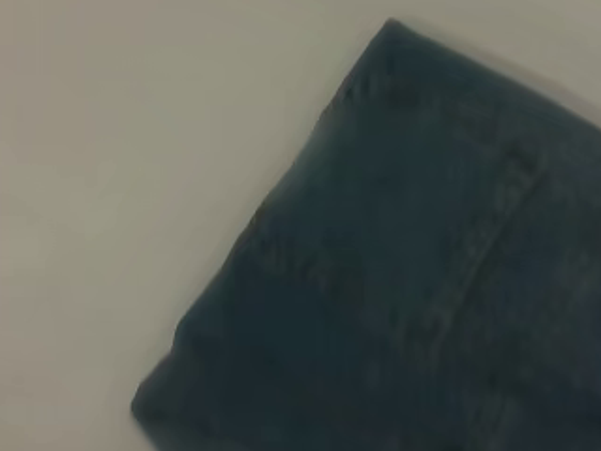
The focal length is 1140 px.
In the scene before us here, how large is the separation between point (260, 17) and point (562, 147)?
7.16 inches

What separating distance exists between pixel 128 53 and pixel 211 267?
135mm

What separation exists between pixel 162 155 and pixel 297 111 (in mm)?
76

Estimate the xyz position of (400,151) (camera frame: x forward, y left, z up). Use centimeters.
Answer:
(59.2, -5.2, 3.8)

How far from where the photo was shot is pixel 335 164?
596 mm

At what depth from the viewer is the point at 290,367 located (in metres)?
0.55

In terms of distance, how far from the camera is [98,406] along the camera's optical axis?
576mm

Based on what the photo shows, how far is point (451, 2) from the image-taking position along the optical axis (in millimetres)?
632

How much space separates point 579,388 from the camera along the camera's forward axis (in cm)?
54.6

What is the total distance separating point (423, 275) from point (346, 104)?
0.345ft

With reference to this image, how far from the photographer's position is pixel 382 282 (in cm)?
56.9

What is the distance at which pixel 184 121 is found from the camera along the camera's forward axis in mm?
623

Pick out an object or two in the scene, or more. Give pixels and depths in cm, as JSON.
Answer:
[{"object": "pants", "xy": [455, 352], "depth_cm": 55.6}]

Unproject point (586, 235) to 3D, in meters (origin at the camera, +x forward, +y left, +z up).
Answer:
(0.557, -0.140, -0.005)

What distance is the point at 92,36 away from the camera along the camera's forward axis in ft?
2.12
